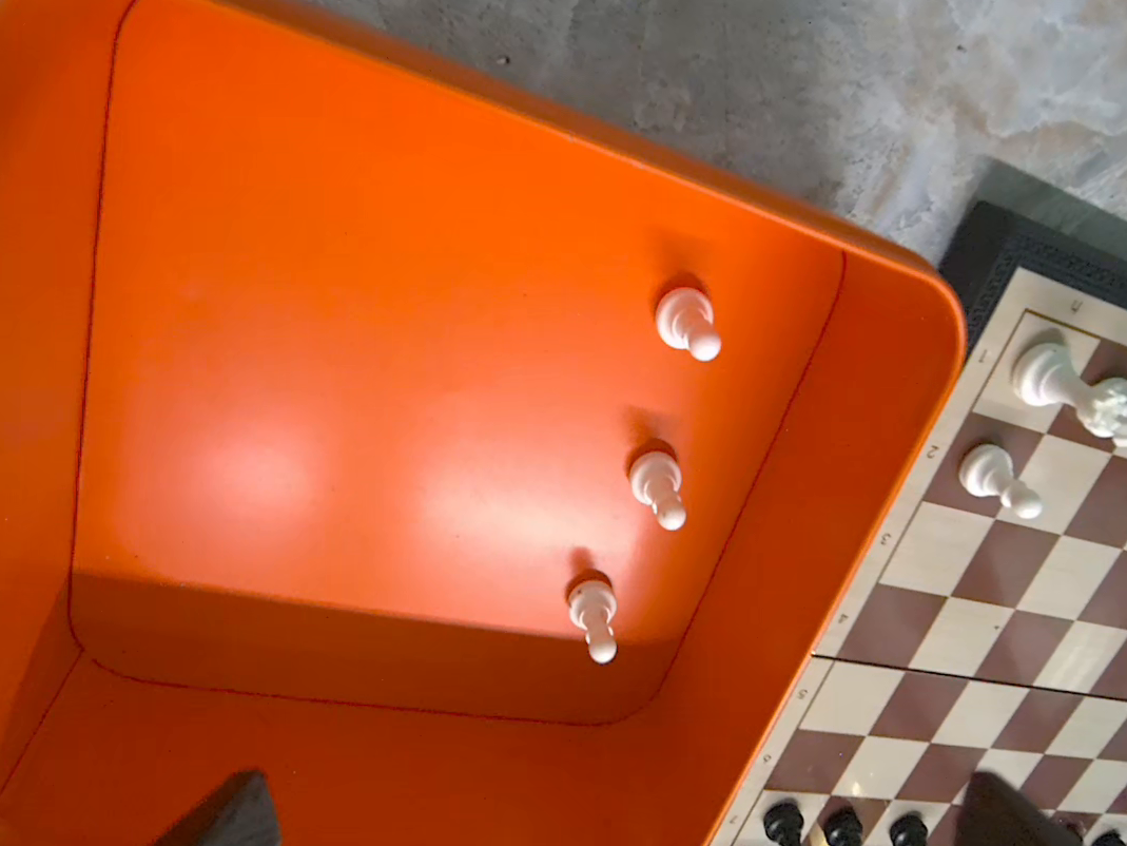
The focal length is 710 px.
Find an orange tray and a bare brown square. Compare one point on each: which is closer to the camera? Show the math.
Orange tray: at (323, 377), depth ≈ 18.4 cm
Bare brown square: at (1011, 553), depth ≈ 24.6 cm
Compare the depths: 18.4 < 24.6
Answer: orange tray
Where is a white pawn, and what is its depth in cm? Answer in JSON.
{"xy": [990, 478], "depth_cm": 21.7}
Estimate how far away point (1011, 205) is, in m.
0.21
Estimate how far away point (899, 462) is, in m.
0.16
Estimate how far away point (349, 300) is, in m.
0.18
